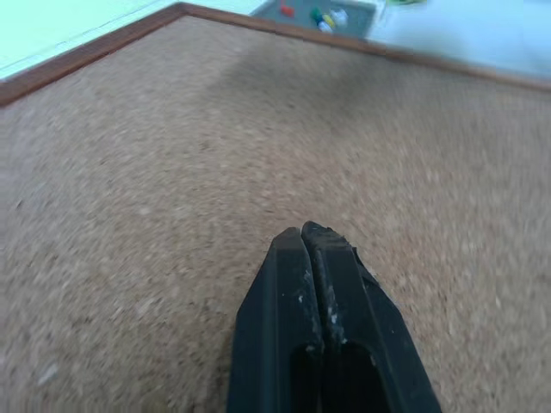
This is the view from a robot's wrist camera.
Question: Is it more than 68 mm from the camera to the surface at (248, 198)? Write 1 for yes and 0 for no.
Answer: 1

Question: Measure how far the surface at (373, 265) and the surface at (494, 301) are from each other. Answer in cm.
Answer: It's about 4 cm.

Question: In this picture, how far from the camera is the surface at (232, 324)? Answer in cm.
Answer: It's about 9 cm away.

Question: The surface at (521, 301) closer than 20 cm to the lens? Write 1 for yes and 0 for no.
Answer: 1

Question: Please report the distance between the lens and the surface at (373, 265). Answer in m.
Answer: Somewhere near 0.11 m.

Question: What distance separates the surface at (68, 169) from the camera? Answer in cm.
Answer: Looks like 13 cm.

